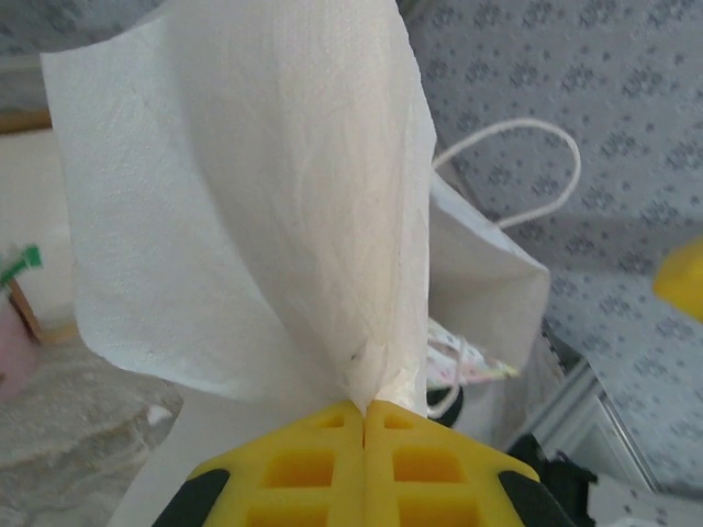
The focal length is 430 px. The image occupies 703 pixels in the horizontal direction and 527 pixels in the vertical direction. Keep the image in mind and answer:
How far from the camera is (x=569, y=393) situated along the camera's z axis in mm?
739

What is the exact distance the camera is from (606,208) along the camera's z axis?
67.0 centimetres

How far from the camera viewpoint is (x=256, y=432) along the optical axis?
4.65 inches

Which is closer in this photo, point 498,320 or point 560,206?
point 498,320

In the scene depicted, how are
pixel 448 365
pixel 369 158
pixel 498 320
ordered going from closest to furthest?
pixel 369 158, pixel 448 365, pixel 498 320

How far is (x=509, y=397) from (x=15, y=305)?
63.7cm

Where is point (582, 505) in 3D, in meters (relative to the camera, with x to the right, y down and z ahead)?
(0.247, 0.264, 0.466)

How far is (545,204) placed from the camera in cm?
74.4

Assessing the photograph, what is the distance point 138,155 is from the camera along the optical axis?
12.2cm

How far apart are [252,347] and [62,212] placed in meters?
0.41

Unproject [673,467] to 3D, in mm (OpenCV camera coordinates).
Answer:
(552, 353, 742)

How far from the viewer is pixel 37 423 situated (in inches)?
15.34

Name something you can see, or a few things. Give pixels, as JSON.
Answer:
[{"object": "white napkin", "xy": [253, 188]}]

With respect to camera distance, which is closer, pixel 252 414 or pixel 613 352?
pixel 252 414

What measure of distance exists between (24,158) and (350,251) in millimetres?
471

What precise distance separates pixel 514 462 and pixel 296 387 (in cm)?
6.3

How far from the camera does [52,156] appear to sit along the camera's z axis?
0.44 meters

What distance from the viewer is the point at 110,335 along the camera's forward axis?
12.2cm
